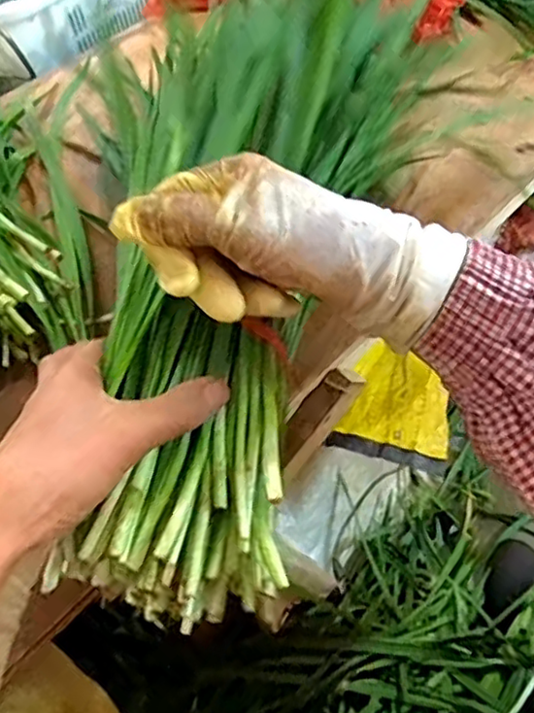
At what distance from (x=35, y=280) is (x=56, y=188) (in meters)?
0.11

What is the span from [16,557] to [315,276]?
14.8 cm

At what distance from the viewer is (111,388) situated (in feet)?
0.97

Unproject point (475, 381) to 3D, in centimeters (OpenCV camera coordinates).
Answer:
(8.8, 1.0, 27.2)

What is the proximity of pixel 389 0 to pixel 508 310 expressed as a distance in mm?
416

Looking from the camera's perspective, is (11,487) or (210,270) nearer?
(11,487)

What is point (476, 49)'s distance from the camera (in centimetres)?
57.7

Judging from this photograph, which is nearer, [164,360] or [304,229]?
[304,229]

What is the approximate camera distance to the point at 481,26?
59.9 cm

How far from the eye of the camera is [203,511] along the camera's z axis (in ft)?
0.94

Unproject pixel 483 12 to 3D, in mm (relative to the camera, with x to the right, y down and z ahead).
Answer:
(207, -329, 598)

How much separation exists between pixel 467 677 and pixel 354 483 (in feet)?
0.83

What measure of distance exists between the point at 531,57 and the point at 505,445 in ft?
1.46

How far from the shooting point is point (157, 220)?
0.848 ft

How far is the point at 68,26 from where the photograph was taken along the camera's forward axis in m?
0.99

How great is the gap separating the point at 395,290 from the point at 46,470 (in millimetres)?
149

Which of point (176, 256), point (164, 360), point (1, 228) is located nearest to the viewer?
point (176, 256)

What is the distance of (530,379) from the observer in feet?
0.84

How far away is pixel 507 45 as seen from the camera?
1.885 ft

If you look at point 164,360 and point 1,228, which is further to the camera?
point 1,228

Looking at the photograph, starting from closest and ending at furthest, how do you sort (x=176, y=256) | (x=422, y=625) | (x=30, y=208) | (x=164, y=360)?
(x=176, y=256) → (x=164, y=360) → (x=30, y=208) → (x=422, y=625)

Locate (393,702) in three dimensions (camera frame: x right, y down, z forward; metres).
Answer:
(0.119, 0.324, 0.619)

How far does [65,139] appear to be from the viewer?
1.901ft
